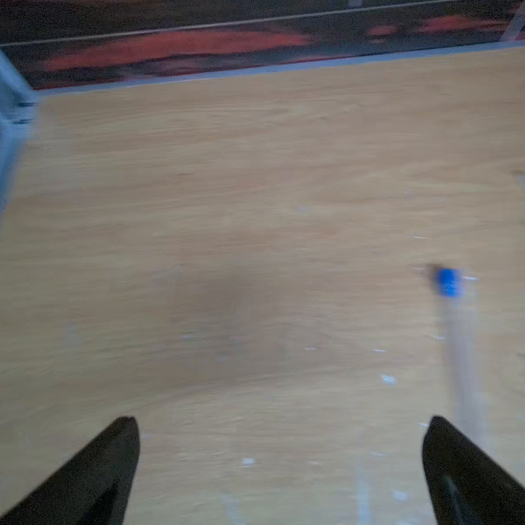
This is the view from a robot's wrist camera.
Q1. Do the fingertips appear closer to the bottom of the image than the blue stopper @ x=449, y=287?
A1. Yes.

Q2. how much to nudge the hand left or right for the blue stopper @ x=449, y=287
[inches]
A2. Should be 6 inches to the right.

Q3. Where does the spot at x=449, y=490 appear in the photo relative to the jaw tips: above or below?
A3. In the photo, the spot at x=449, y=490 is below the jaw tips.

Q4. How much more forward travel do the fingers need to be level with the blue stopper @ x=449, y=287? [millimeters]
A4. Close to 153 millimeters.

